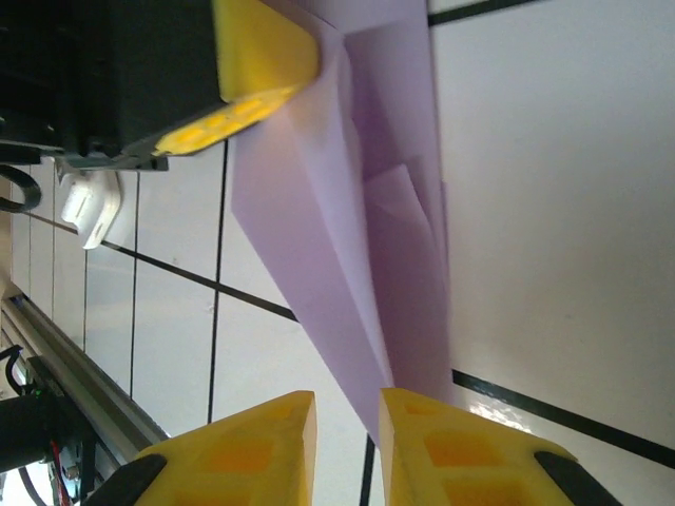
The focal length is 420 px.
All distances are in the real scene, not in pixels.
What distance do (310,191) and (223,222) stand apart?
6.1cm

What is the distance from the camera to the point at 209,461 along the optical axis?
6.6 centimetres

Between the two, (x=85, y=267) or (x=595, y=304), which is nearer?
(x=595, y=304)

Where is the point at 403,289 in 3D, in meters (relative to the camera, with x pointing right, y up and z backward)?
(0.020, -0.010, -0.128)

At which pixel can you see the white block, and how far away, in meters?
[90,206], 0.285 meters

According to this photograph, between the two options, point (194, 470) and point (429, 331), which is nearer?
point (194, 470)

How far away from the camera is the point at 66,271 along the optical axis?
0.377m

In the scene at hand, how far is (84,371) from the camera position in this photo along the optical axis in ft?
1.168

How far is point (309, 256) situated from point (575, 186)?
0.091 m

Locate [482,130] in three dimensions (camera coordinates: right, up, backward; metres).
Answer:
(0.039, 0.034, -0.110)

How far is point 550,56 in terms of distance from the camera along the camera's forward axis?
0.098 meters

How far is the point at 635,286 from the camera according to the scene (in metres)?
0.088

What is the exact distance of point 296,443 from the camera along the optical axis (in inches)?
2.64

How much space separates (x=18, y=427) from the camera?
35.8 cm

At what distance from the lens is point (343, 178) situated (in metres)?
0.142

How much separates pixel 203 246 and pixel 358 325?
0.106m

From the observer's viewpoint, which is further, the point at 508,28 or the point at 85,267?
the point at 85,267

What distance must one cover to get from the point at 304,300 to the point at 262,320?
1.15 inches
